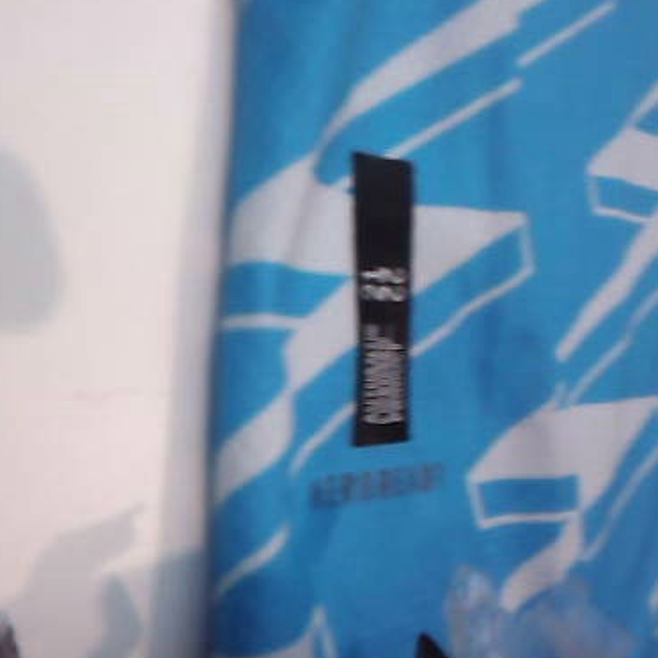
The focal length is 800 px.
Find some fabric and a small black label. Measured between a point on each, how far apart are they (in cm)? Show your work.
Fabric: pixel (603, 94), depth ≈ 20.2 cm
Small black label: pixel (383, 180), depth ≈ 15.2 cm
Difference in the image plane ≈ 6.8 cm
Depth difference = 20.2 − 15.2 = 5.0 cm
Straight-line distance = √(difference in the image plane² + depth difference²) = √(6.8² + 5.0²) = 8.4 cm
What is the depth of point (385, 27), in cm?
15.1
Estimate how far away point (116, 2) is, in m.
0.116
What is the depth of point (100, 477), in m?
0.116
